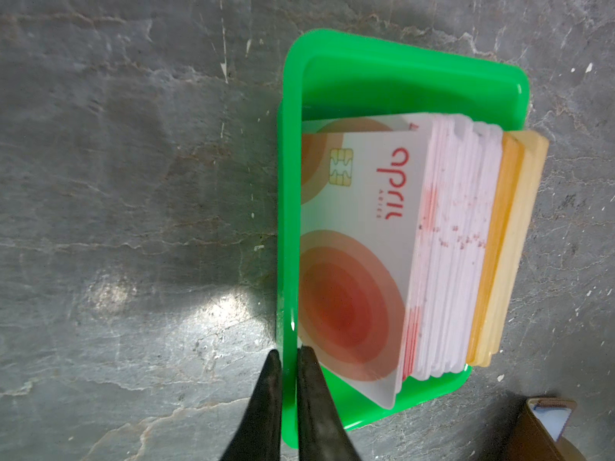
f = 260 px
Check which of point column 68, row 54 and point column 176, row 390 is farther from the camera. point column 176, row 390
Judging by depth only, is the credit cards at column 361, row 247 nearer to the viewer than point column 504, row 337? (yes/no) yes
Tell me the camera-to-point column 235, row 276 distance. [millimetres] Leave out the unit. 117
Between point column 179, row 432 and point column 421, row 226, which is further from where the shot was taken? point column 179, row 432
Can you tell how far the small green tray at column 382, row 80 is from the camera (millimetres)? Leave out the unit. 85
